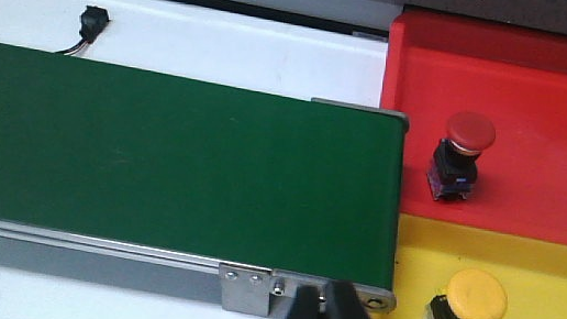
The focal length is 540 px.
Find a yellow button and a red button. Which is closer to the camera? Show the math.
Yellow button: pixel (476, 295), depth ≈ 33.7 cm
Red button: pixel (471, 130), depth ≈ 41.1 cm
Compare the depths: 33.7 < 41.1
Closer: yellow button
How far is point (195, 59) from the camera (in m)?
0.536
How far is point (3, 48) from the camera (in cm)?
42.4
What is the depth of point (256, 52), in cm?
55.1
